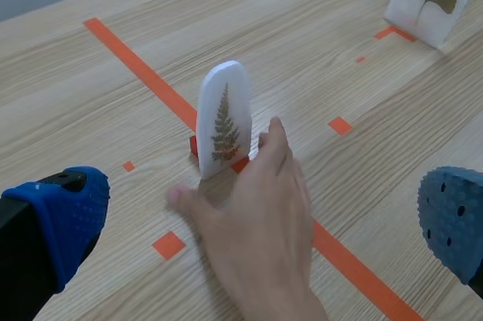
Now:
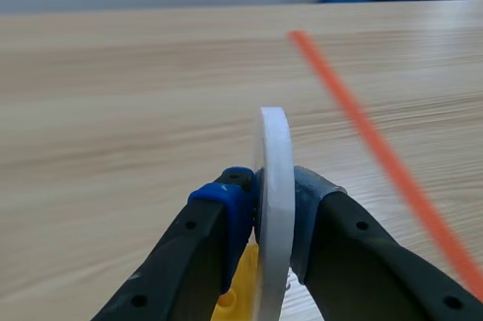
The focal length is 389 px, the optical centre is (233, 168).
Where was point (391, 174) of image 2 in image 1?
[183, 117]
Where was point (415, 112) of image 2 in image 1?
[198, 60]
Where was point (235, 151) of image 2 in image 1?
[54, 144]
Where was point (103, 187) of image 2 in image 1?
out of view
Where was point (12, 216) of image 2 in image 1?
out of view
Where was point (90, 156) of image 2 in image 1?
out of view
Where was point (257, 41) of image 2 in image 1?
[56, 42]
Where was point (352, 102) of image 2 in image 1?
[146, 69]
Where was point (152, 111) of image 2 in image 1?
out of view
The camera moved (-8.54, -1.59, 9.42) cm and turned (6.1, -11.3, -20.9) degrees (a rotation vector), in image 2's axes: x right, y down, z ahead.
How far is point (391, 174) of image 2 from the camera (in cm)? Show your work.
Match in image 1: (183, 117)
Lens distortion: small
Corrected for the turn = (183, 117) rotated by (-6.1, 11.3, 20.9) degrees = (272, 158)
Parallax in x = 272 − 391 = -119 px
Pixels from centre = 272 − 233 = 39 px
Depth = (focal length × move right − pixels from centre × move ahead) ÷ parallax = (389 × (-8.54) − 39 × 9.42) ÷ (-119) = (-3322.06 − 367.38) ÷ (-119) = -3689.44 ÷ (-119) = 31.0 cm
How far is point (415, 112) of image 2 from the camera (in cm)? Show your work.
Match in image 1: (198, 60)
Lens distortion: small
Corrected for the turn = (198, 60) rotated by (-6.1, 11.3, 20.9) degrees = (306, 110)
Parallax in x = 306 − 415 = -109 px
Pixels from centre = 306 − 233 = 73 px
Depth = (focal length × move right − pixels from centre × move ahead) ÷ parallax = (389 × (-8.54) − 73 × 9.42) ÷ (-109) = (-3322.06 − 687.66) ÷ (-109) = -4009.72 ÷ (-109) = 36.8 cm
